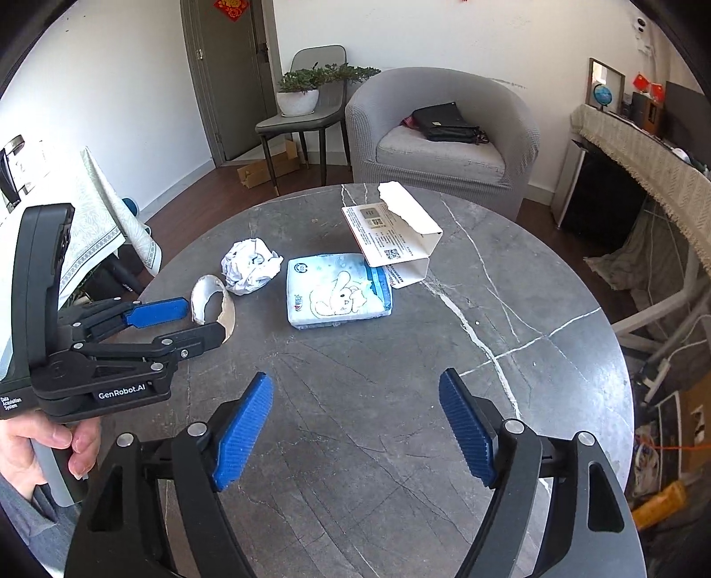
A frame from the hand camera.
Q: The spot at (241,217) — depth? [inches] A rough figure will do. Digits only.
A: 12
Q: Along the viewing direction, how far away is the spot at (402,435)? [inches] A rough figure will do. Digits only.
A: 6
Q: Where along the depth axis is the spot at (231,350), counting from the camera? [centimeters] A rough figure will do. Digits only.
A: 19
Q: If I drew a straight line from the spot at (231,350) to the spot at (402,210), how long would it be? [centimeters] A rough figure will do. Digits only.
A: 17
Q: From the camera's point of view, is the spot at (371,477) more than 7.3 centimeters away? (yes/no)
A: Yes.
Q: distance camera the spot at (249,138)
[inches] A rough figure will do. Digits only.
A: 84
